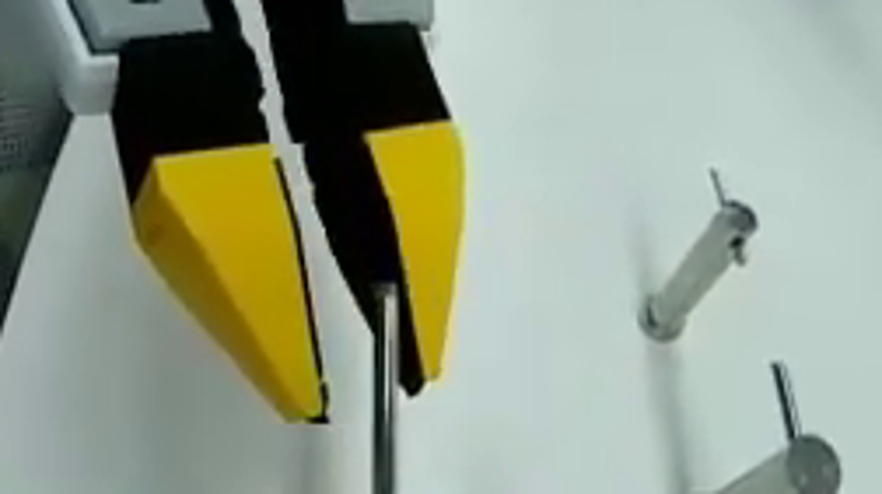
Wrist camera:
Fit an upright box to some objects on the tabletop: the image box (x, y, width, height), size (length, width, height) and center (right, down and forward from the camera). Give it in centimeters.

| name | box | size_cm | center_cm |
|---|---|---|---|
| silver metal cylinder | [640, 200, 120, 143] | [1.4, 1.3, 6.3] | [8.5, 1.2, 24.1] |

